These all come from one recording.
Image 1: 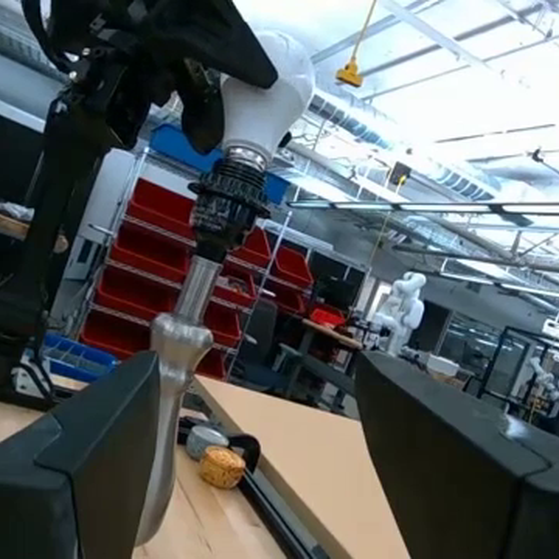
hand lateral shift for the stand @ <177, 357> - left 3.1cm
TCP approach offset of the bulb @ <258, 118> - 22.0cm
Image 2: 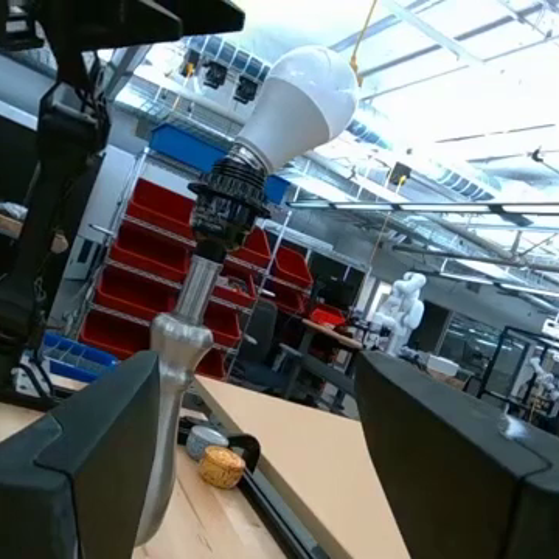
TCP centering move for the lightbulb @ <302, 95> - right 4.2cm, up 5.5cm
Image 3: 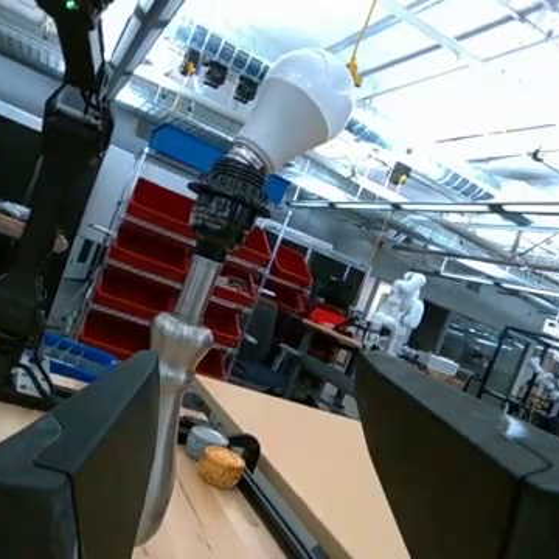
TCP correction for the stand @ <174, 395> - left 3.3cm, down 11.2cm
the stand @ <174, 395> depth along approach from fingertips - 16.1cm
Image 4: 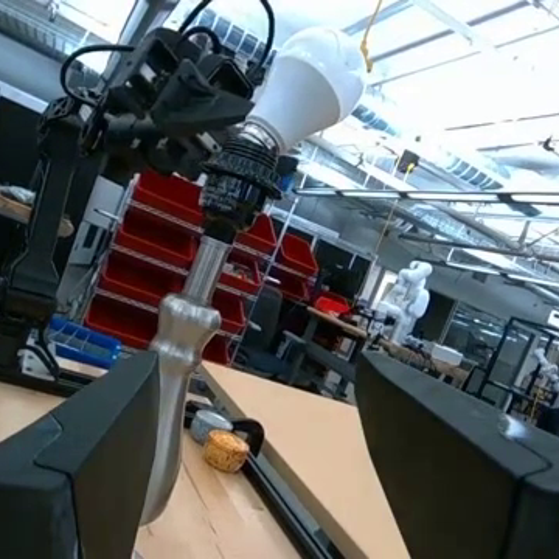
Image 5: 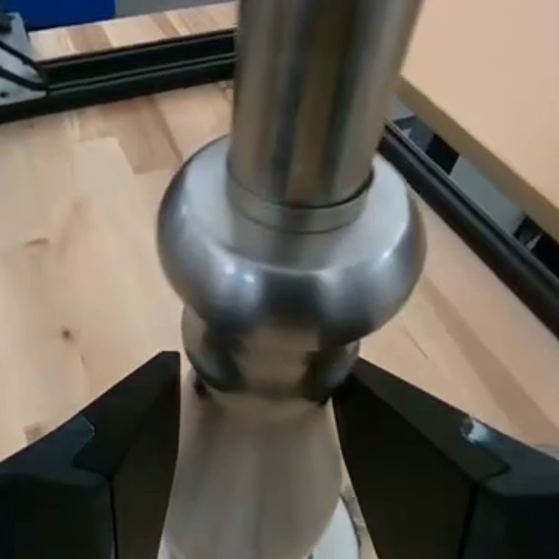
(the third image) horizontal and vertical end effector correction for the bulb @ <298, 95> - right 4.0cm, up 5.5cm
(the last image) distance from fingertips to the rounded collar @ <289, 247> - 5.1cm
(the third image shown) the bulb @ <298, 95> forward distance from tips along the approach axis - 21.6cm
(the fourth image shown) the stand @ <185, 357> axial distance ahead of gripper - 16.8cm
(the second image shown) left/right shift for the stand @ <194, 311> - left 2.1cm
